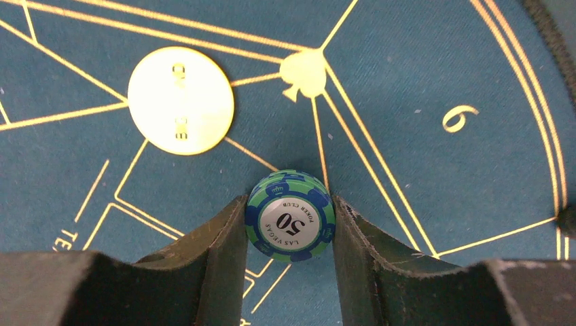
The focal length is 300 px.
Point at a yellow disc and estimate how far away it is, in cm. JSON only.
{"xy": [181, 96], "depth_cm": 13.3}
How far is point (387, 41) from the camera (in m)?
0.13
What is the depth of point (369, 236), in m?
0.09
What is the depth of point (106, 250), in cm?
15.9
